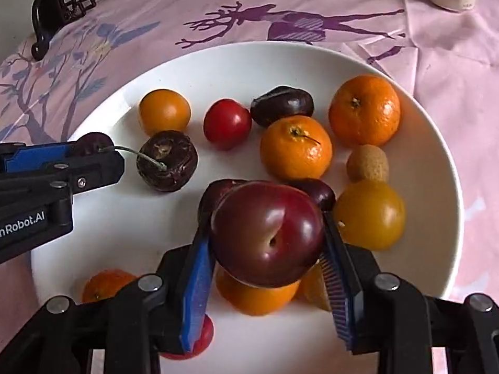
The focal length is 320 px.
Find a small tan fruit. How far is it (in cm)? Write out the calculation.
Pixel: (368, 161)
Endpoints: (346, 163), (388, 163)
Apparent size = 388 - 346 = 42 px
Actual size ≈ 2.4 cm
Distance from the camera = focal length · actual size / apparent size = 320 · 2.4 / 42 = 18.3 cm
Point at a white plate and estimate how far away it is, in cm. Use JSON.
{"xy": [281, 371], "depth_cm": 12.3}
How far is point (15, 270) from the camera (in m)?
0.179
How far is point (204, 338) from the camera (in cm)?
12.6
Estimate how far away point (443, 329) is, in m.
0.064
